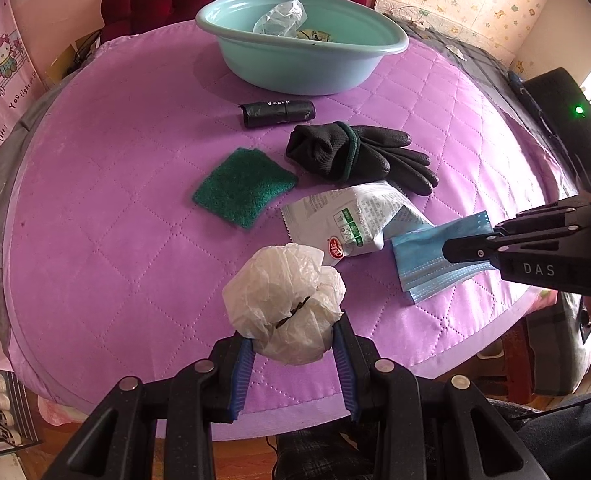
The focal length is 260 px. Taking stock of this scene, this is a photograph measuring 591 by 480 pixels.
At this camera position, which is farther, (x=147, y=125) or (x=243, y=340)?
(x=147, y=125)

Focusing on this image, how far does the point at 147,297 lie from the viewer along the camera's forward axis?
178 millimetres

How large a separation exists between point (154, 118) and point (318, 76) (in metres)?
0.193

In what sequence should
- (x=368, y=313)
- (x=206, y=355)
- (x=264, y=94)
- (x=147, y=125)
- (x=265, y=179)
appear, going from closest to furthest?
1. (x=206, y=355)
2. (x=368, y=313)
3. (x=265, y=179)
4. (x=147, y=125)
5. (x=264, y=94)

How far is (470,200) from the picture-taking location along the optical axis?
249 millimetres

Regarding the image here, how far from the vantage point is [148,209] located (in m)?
0.206

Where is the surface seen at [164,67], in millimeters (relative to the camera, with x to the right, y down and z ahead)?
(-197, -266, 291)

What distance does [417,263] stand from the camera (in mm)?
195

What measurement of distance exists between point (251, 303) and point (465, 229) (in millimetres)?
171

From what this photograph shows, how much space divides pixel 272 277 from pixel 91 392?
20.1 centimetres

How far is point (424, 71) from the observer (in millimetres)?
356

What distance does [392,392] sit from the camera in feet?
0.199

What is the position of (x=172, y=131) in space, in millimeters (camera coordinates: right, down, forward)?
(-135, -122, 243)

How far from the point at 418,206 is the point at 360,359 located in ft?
0.670

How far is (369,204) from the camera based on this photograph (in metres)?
0.183

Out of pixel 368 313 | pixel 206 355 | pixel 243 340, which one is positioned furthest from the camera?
pixel 368 313

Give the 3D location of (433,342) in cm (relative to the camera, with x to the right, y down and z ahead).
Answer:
(12.1, 8.8, 19.0)

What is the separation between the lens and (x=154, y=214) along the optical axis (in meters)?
0.205

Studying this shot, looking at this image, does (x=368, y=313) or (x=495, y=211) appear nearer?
(x=368, y=313)

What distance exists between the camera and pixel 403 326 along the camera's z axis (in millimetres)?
193

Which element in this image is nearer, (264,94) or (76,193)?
(76,193)

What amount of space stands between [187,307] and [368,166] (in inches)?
7.62

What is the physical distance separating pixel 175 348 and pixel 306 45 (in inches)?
10.79
